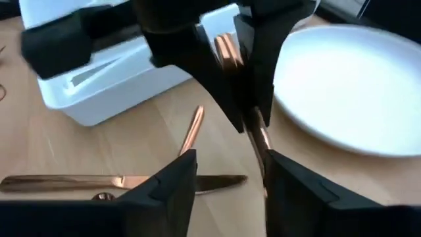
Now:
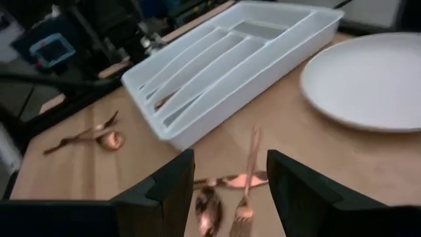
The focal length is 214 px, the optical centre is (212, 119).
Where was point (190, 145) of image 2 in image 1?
[101, 120]
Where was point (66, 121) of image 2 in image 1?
out of view
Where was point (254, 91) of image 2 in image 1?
hidden
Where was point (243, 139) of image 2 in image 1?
[177, 125]
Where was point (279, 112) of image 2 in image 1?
hidden
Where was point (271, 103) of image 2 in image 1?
hidden
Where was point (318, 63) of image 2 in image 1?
[290, 45]
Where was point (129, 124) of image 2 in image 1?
[20, 71]
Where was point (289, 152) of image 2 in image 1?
[234, 154]
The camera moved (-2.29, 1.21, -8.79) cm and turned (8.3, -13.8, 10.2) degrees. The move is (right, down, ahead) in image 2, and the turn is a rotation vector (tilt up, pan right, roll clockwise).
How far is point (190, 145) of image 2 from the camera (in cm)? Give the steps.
Same point in image 1: (101, 120)
Lens distortion: small
With the camera's turn undone = (101, 120) rotated by (-8.3, 13.8, -10.2) degrees = (163, 164)
Parallax in x = 163 - 190 = -27 px
Pixels from centre = 163 - 212 = -49 px
Depth = (focal length * move right - pixels from centre * move ahead) / parallax = (214 * (-2.29) - (-49) * (-8.79)) / (-27) = (-490.06 - 430.71) / (-27) = -920.77 / (-27) = 34.1 cm
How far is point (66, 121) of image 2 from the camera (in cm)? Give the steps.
Same point in image 1: out of view, so can't triangulate
Depth ≈ 56.0 cm
